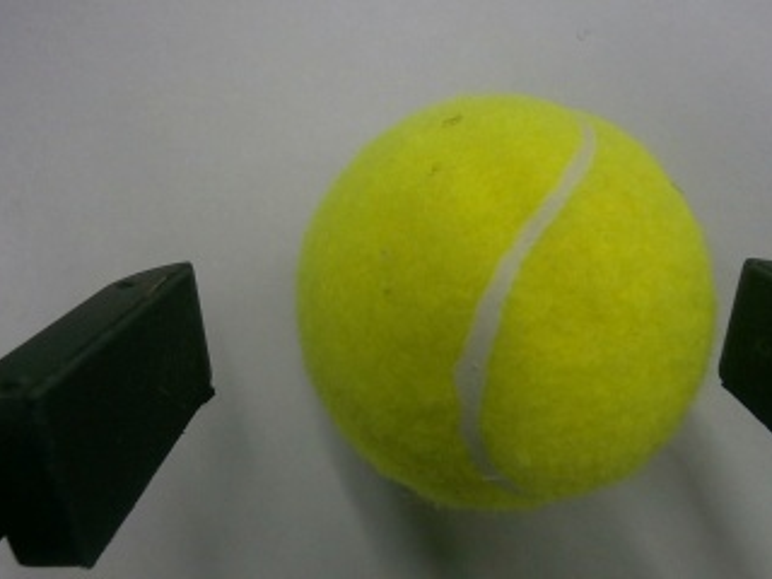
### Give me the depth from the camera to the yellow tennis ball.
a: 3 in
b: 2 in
b

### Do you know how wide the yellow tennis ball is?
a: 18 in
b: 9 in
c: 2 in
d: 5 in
c

